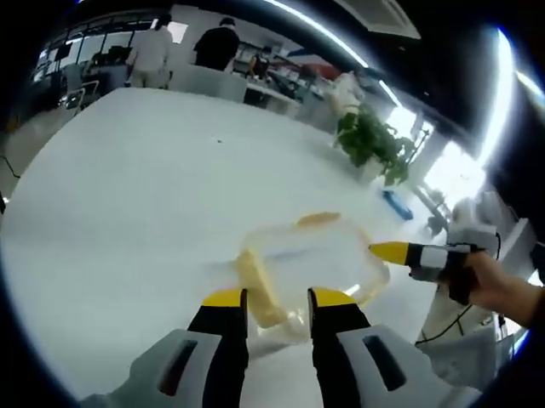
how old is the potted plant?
Can't tell the plant's age from a photo.

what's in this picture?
A wrist-camera view of a gripper with yellow-tipped fingers over a white table with a clear container on it, a hand holding a yellow-tipped device at right, a green plant, and people in an office-like room behind.

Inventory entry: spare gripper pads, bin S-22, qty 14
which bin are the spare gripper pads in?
Bin S-22

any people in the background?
Yes, there are people at the far side of the room.

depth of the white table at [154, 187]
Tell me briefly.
I'd estimate 23.0 cm.

